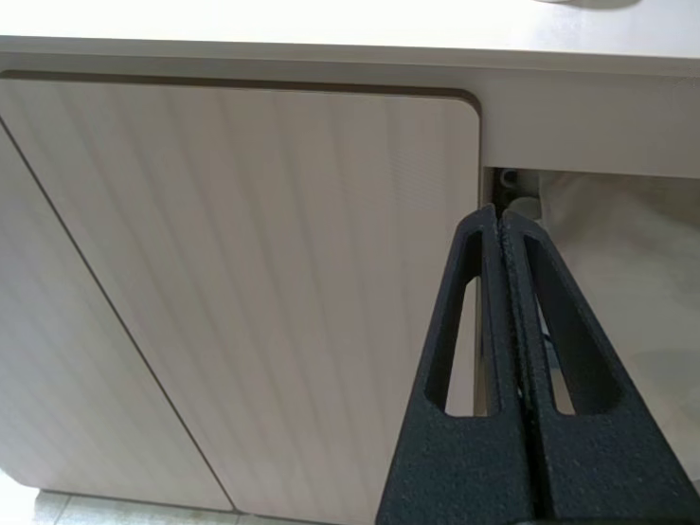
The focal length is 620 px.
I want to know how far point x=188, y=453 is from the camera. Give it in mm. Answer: 980 mm
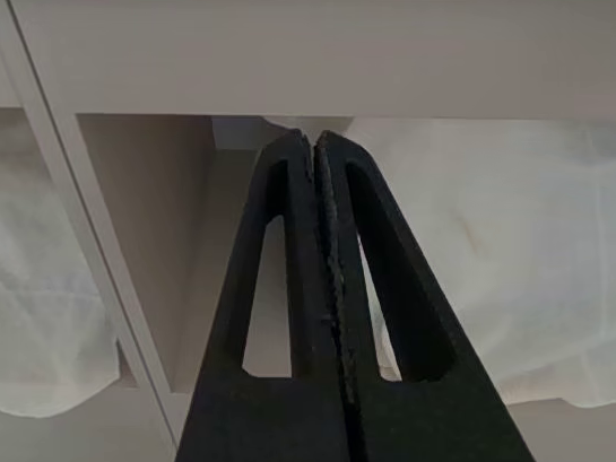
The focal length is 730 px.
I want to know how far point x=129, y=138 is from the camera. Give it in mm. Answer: 560 mm
